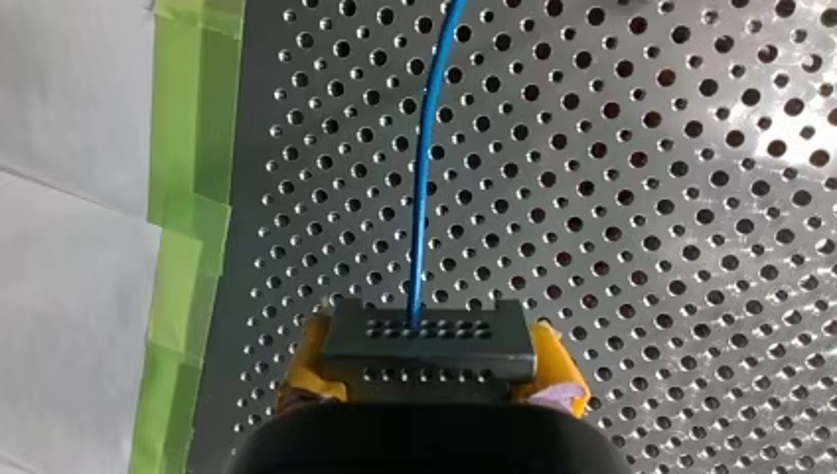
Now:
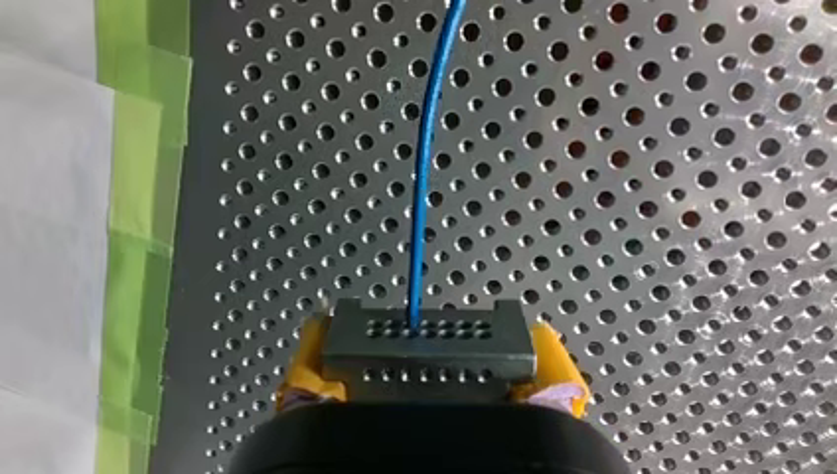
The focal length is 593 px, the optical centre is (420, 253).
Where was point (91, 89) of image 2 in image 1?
[142, 227]
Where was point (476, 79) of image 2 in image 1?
[470, 233]
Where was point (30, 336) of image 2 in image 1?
[66, 430]
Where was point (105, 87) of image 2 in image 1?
[154, 226]
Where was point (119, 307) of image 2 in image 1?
[151, 408]
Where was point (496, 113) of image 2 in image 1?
[486, 260]
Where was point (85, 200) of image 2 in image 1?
[128, 316]
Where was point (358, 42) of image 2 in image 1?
[372, 200]
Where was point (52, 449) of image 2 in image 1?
out of view
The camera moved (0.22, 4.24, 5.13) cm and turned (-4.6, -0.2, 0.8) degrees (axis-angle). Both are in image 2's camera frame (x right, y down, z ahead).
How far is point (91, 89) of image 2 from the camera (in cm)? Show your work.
Match in image 1: (142, 227)
Lens distortion: small
Without the rotation = (142, 227) rotated by (4.6, 0.2, -0.8) degrees = (142, 183)
Shift in y = 183 - 89 = 94 px
Pixels from centre = 183 - 253 = -70 px
Depth = (focal length * move down - pixels from centre * move ahead) / shift = (593 * 4.24 - (-70) * 5.13) / 94 = (2514.32 - (-359.1)) / 94 = 2873.42 / 94 = 30.6 cm
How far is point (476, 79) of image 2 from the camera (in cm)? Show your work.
Match in image 1: (470, 233)
Lens distortion: small
Without the rotation = (470, 233) rotated by (4.6, 0.2, -0.8) degrees = (472, 184)
Shift in y = 184 - 79 = 105 px
Pixels from centre = 184 - 253 = -69 px
Depth = (focal length * move down - pixels from centre * move ahead) / shift = (593 * 4.24 - (-69) * 5.13) / 105 = (2514.32 - (-353.97)) / 105 = 2868.29 / 105 = 27.3 cm
